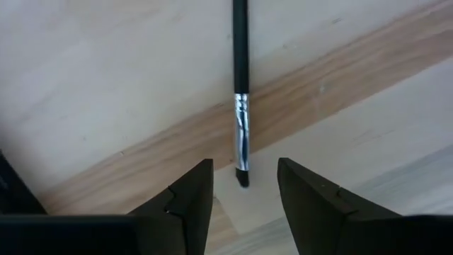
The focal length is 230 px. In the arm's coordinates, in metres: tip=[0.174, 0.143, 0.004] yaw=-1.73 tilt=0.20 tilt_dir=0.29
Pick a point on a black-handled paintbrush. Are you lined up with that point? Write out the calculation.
Black-handled paintbrush: pixel (241, 85)
Where the gripper would land: (249, 161)
Error right in the picture ≈ -0.005 m
Error up in the picture ≈ 0.040 m
Picture right, in the arm's axes = (cos(yaw), sin(yaw)) = (cos(-1.73), sin(-1.73)) = (-0.159, -0.987)
Picture up, in the arm's axes = (-sin(yaw), cos(yaw)) = (0.987, -0.159)
Move = error right × picture right + error up × picture up = -0.005 × (-0.159, -0.987) + 0.040 × (0.987, -0.159) = (0.040, -0.001) m
Target = tip + move = (0.174, 0.143) + (0.040, -0.001) = (0.214, 0.142) m
Length of the move = √(0.040² + (-0.001)²) = 0.040 m
Lined up (within 0.02 m)? 0.040 ≥ 0.02, so no
